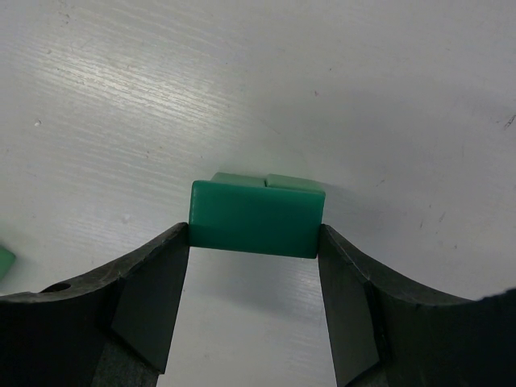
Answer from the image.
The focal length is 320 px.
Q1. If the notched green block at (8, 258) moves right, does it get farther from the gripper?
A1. no

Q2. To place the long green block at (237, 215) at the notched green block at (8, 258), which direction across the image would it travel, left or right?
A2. left

